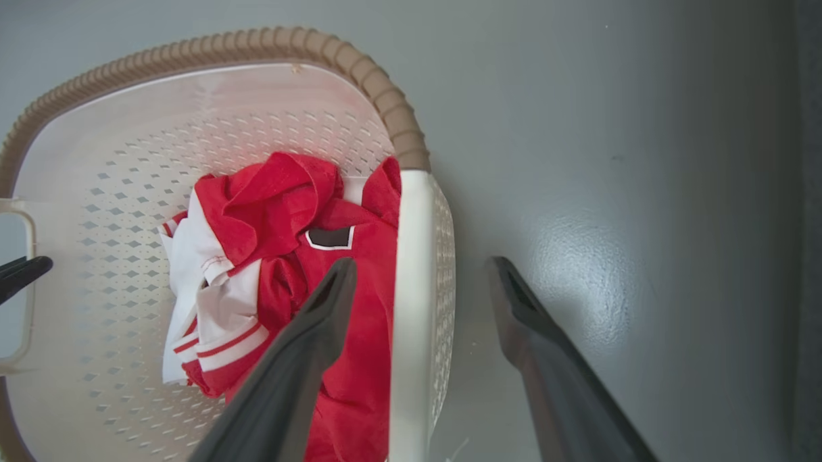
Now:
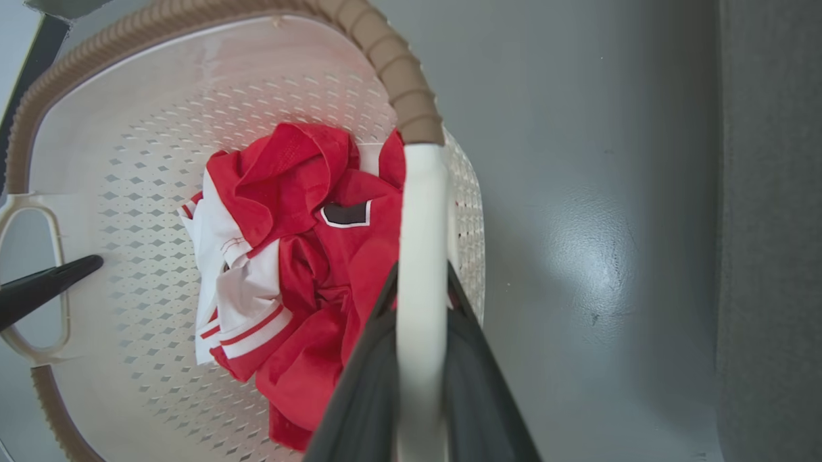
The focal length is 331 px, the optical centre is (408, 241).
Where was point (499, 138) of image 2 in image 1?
[469, 186]
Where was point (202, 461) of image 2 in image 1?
out of view
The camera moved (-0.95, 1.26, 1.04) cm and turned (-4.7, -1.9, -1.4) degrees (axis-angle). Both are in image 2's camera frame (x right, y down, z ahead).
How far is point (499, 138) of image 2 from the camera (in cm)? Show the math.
Same point in image 1: (469, 186)
Lens distortion: small
With the camera's turn undone = (469, 186) rotated by (4.7, 1.9, 1.4) degrees = (483, 159)
Parallax in y = 159 - 138 = 21 px
Pixels from centre = 159 - 241 = -82 px
Depth = (focal length · move down - pixels from centre · move ahead) / parallax = (331 · 1.26 - (-82) · 1.04) / 21 = (417.06 - (-85.28)) / 21 = 502.34 / 21 = 23.9 cm
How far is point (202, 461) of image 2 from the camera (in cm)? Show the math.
Same point in image 1: out of view, so can't triangulate
Depth by eye ≈ 19.4 cm
